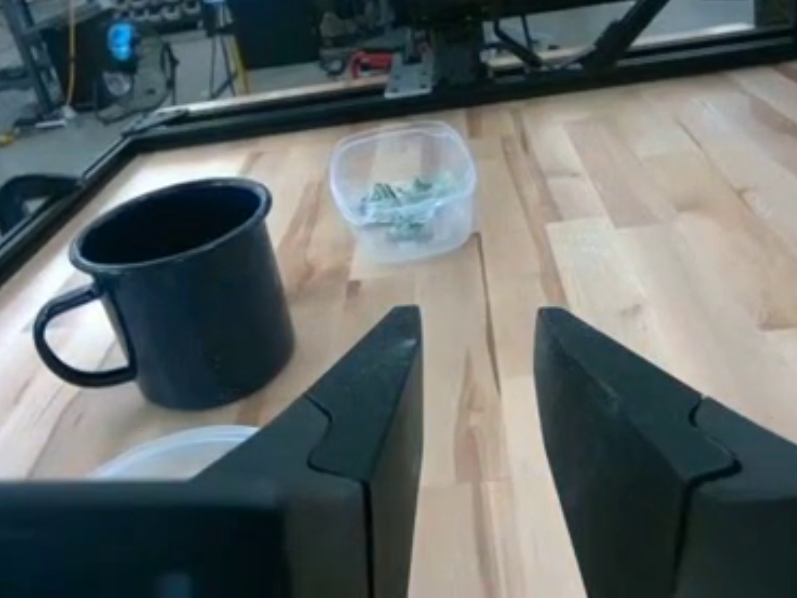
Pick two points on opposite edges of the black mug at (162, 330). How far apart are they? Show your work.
True size ≈ 9.5 cm
Opposite edges: (140, 197), (175, 406)
Apparent size = sqrt((175 - 140)^2 + (406 - 197)^2) = 212 px
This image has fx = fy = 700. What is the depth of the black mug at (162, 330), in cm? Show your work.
Distance = focal length * true size / apparent size = 700 * 9.5 / 212 = 31.4 cm
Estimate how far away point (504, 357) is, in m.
0.300
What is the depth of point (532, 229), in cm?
37.8
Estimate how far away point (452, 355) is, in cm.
30.6
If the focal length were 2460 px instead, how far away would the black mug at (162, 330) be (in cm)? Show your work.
Distance = focal length * true size / apparent size = 2460 * 9.5 / 212 = 110.2 cm
